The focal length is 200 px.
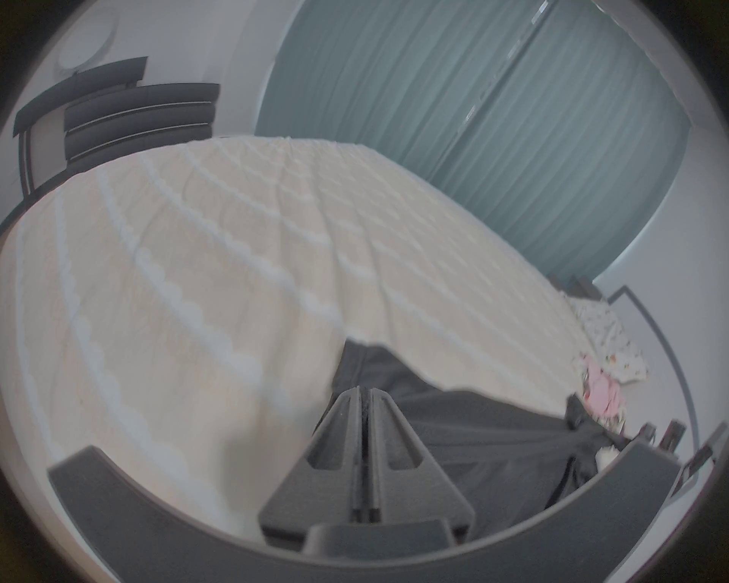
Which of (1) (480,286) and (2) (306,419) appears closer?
(2) (306,419)

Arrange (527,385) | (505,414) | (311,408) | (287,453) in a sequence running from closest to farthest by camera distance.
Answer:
(287,453), (311,408), (505,414), (527,385)

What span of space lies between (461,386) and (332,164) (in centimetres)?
55.9

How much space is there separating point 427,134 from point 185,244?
151.9 centimetres

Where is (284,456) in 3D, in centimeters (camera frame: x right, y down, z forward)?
(-4.6, 9.6, 8.9)

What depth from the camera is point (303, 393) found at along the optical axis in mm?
119

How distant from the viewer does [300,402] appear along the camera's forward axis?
4.48 inches

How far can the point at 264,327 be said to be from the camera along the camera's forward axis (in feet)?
0.441

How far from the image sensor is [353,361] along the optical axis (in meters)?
0.139

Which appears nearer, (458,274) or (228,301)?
(228,301)

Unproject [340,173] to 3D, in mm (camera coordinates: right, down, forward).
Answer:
(-57, -290, 438)

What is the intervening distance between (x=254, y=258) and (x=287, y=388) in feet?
0.395

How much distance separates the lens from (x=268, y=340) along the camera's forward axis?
0.130 m

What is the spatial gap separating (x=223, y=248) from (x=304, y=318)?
10.7 centimetres

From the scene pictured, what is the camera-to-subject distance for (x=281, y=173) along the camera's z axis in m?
0.313

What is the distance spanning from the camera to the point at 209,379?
9.6 centimetres

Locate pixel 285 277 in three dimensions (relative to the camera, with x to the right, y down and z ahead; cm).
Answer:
(-7.1, -1.3, 17.0)

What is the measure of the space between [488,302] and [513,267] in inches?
18.60

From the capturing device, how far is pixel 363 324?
6.88 inches

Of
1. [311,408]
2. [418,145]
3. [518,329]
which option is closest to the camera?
[311,408]

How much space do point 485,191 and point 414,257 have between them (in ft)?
4.317

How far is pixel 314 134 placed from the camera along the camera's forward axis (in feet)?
4.416
